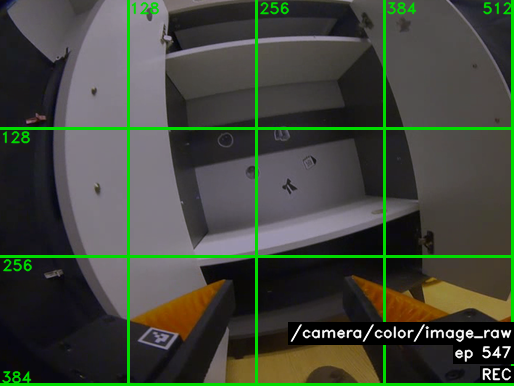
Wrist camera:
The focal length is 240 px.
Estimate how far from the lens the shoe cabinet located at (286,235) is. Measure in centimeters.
45.9 cm
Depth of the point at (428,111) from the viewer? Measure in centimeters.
31.8 cm
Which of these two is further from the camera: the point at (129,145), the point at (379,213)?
the point at (379,213)
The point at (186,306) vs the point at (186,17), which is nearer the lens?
the point at (186,306)
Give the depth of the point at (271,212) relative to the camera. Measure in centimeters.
67.3 cm
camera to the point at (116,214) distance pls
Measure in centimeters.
17.9 cm
